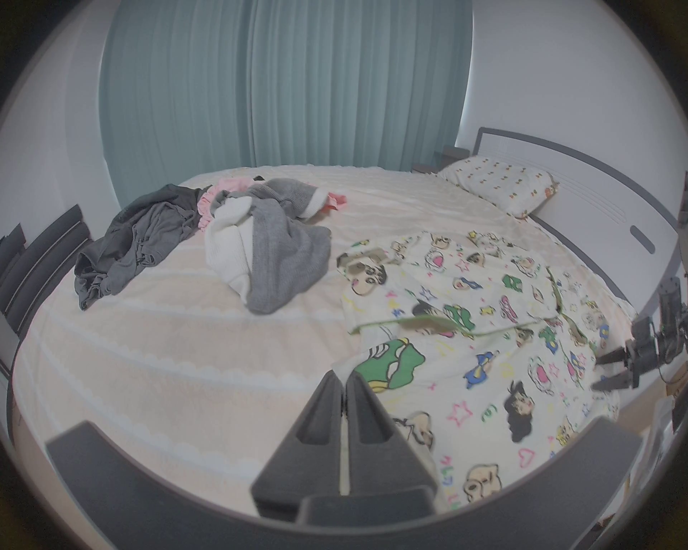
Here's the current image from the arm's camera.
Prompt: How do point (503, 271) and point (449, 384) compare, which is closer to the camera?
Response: Going with point (449, 384).

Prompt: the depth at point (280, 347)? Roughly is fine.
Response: Looks like 18 cm.

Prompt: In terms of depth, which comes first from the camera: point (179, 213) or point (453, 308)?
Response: Point (453, 308) is nearer the lens.

